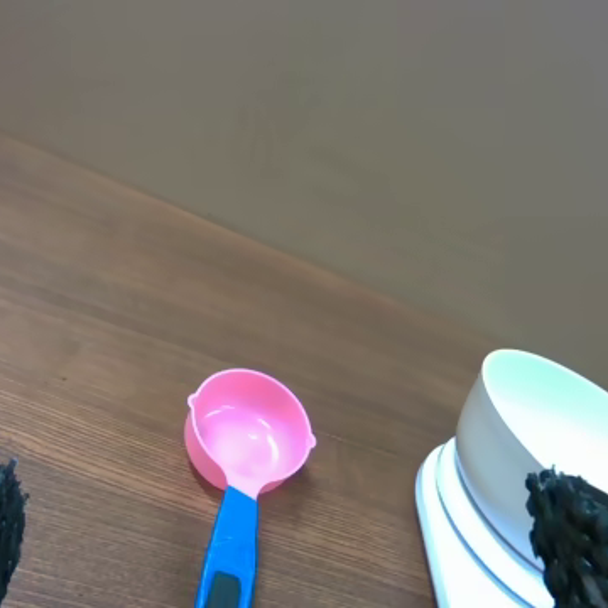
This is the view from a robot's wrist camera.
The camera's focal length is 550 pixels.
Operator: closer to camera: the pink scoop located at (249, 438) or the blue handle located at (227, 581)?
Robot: the blue handle
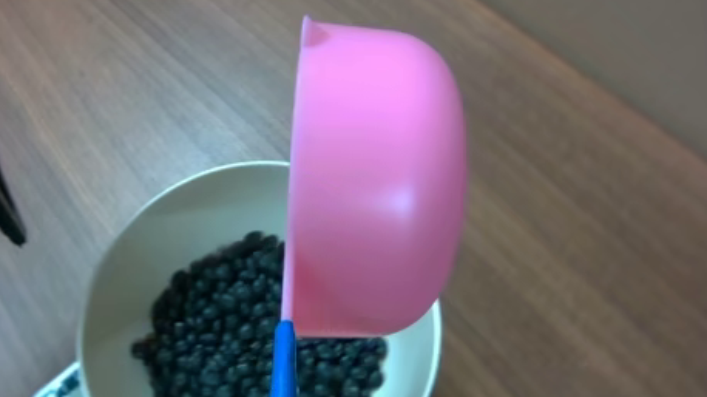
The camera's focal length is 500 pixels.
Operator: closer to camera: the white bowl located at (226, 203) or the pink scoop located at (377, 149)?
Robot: the pink scoop
